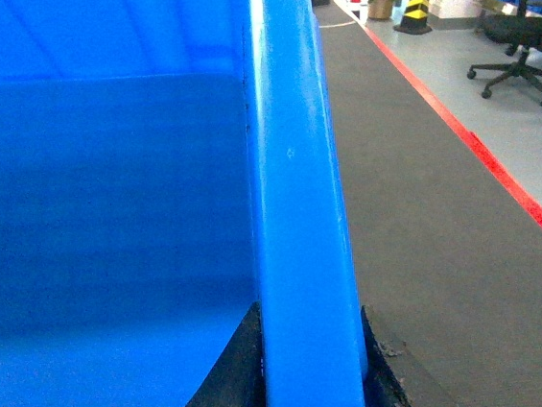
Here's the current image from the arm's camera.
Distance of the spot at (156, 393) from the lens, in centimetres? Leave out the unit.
20.4

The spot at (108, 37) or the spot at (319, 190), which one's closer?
spot at (319, 190)

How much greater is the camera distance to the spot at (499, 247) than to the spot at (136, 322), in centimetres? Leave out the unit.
28.1

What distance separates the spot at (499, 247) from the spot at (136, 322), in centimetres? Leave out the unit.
46.9

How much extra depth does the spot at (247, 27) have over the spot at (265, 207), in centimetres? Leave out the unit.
2.4

